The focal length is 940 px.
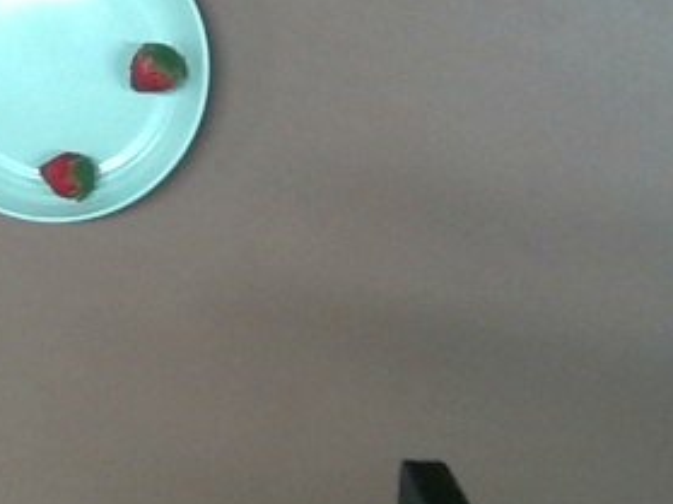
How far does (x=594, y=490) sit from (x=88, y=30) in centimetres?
48.3

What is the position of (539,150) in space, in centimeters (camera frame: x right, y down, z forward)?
(13.3, -6.9, 65.2)

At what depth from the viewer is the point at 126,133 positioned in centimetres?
59.9

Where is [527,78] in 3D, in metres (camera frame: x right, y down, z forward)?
(0.124, -0.116, 0.637)

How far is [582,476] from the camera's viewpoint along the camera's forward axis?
0.719 meters

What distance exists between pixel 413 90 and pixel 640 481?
12.97 inches

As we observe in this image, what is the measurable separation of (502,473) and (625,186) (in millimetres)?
220

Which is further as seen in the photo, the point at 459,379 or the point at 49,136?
the point at 459,379

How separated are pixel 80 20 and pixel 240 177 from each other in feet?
0.484

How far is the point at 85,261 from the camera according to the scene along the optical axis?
2.041 feet

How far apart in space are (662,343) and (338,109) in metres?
0.283

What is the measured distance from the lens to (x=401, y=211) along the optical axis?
0.647 meters

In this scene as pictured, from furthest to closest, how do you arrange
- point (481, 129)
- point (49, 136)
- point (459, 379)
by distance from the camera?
point (459, 379), point (481, 129), point (49, 136)

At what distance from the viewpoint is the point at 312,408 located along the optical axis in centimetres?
67.4

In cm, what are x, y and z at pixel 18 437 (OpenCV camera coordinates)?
(-22.5, 13.2, 64.7)

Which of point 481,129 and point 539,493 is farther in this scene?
point 539,493

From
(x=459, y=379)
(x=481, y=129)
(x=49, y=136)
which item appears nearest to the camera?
(x=49, y=136)

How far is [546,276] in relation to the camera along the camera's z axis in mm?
676

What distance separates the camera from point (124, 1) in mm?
578

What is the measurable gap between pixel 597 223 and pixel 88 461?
1.278ft

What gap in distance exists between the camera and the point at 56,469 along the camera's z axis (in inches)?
25.89

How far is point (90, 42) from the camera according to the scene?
58.2 centimetres

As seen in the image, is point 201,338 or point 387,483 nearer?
point 201,338
